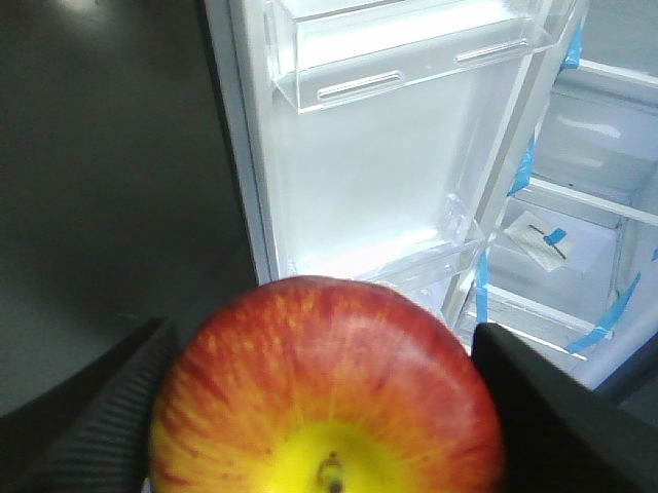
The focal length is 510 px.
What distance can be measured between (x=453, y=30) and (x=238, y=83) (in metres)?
0.22

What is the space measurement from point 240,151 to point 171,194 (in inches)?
55.03

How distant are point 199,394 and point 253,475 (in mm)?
17

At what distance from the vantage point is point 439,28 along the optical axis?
0.50 meters

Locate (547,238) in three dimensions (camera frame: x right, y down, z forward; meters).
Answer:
(0.524, 0.021, 1.214)

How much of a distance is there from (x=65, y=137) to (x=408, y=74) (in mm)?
1763

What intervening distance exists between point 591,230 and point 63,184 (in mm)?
1744

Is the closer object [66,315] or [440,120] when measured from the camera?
[440,120]

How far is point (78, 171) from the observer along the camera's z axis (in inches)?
75.25

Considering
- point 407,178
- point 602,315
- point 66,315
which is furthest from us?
point 66,315

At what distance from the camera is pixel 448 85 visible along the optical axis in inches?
23.39

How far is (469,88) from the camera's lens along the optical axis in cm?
61.1

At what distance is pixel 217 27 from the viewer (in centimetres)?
42.3

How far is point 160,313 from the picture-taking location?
1497 millimetres

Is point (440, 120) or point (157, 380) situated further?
point (440, 120)

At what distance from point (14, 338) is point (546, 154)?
157.0cm

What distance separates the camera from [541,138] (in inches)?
51.00

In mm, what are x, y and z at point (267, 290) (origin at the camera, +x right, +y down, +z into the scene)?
(-12, 13, 107)

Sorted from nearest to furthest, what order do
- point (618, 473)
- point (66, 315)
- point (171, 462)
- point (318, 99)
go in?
point (618, 473), point (171, 462), point (318, 99), point (66, 315)

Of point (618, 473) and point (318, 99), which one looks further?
point (318, 99)

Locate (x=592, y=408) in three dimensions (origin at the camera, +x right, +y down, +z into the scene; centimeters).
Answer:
(4.3, 2.9, 8.2)

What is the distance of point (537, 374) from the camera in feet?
0.30

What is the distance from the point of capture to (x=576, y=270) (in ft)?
3.93
